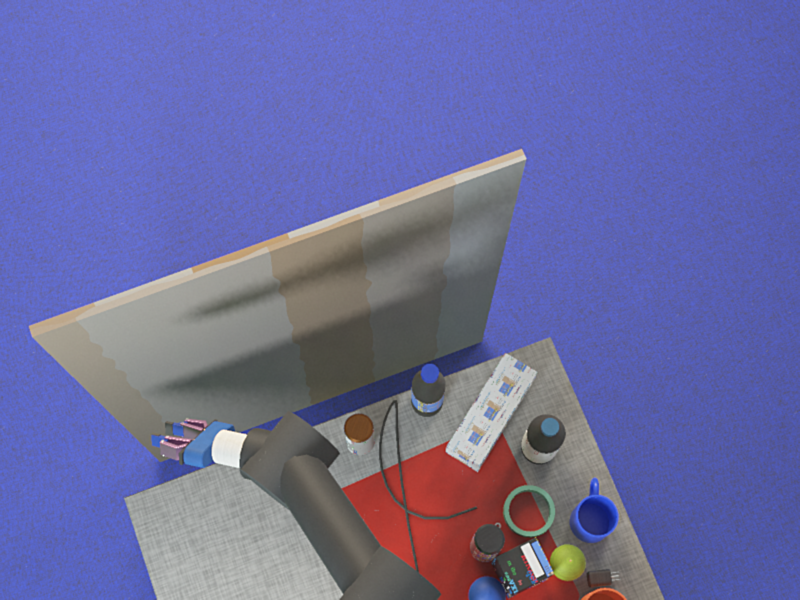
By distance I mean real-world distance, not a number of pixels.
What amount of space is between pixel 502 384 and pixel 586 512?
279 mm

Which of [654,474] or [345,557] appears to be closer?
[345,557]

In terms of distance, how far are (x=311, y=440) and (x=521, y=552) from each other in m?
0.458

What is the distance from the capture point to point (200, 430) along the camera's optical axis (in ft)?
7.060

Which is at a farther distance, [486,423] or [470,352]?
[470,352]

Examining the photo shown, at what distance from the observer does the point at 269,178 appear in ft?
11.448

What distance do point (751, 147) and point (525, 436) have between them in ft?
5.025

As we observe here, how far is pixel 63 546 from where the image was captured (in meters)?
3.208

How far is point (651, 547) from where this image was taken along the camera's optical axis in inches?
126.38

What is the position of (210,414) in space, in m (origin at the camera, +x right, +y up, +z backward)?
(-0.437, -0.264, -3.015)

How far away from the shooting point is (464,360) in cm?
334.6

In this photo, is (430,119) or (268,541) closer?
(268,541)

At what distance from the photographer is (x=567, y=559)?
230.7 centimetres

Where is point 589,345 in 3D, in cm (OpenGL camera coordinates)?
(48.7, -11.7, -335.8)

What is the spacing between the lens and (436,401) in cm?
232.6

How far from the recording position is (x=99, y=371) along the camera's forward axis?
241.8 centimetres

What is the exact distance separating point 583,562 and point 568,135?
1.520 metres
